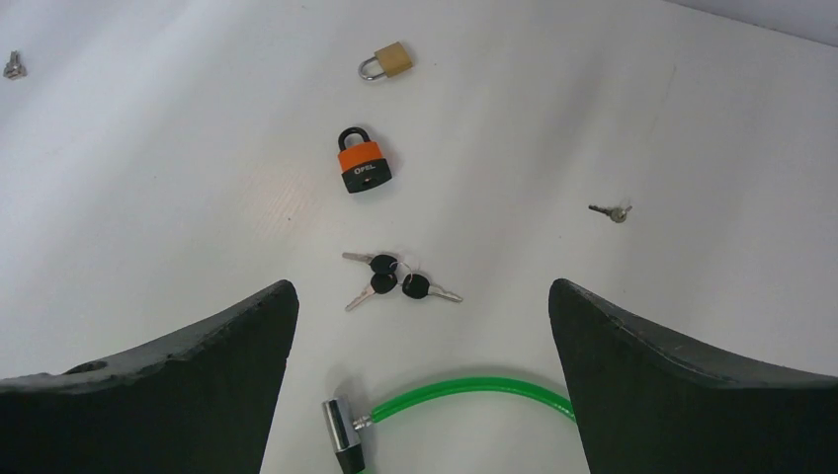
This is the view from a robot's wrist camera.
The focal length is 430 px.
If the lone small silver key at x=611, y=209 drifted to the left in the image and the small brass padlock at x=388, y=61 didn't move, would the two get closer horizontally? yes
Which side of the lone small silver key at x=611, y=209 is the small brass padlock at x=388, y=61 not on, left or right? right
